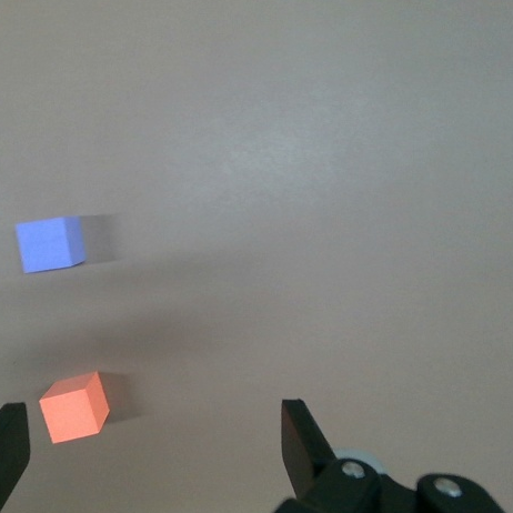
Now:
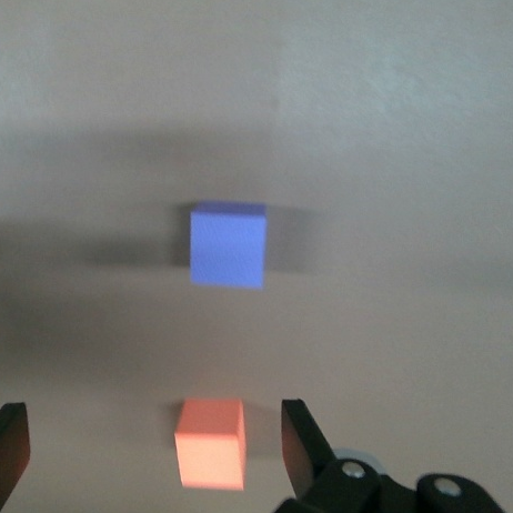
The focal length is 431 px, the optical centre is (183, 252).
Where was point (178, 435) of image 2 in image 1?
[43, 401]
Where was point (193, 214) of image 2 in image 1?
[18, 225]
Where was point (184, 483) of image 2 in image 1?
[54, 438]
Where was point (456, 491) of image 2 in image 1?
on the gripper
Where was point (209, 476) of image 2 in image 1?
[73, 428]
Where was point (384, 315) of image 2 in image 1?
[180, 279]
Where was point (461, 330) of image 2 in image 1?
[232, 279]
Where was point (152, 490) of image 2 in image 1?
[47, 474]
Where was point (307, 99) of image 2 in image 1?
[90, 143]
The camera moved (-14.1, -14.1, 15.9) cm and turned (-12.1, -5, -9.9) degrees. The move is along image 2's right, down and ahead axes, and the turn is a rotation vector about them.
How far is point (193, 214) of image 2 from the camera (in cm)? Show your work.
Same point in image 1: (18, 225)
Lens distortion: small
With the camera's turn undone = (18, 225) rotated by (12.1, 5, 9.9) degrees = (69, 108)
Disparity in x = 69 − 193 = -124 px
Pixels from centre = 69 − 183 = -114 px
Depth = (focal length × move right − pixels from centre × move ahead) / disparity = (431 × (-14.1) − (-114) × 15.9) / (-124) = (-6077.1 − (-1812.6)) / (-124) = -4264.5 / (-124) = 34.4 cm
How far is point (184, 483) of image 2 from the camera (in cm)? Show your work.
Same point in image 1: (54, 438)
Lens distortion: small
With the camera's turn undone = (54, 438) rotated by (12.1, 5, 9.9) degrees = (80, 316)
Disparity in y = 316 − 483 = -167 px
Pixels from centre = 316 − 252 = 64 px
Depth = (focal length × move down − pixels from centre × move ahead) / disparity = (431 × (-14.1) − 64 × 15.9) / (-167) = (-6077.1 − 1017.6) / (-167) = -7094.7 / (-167) = 42.5 cm
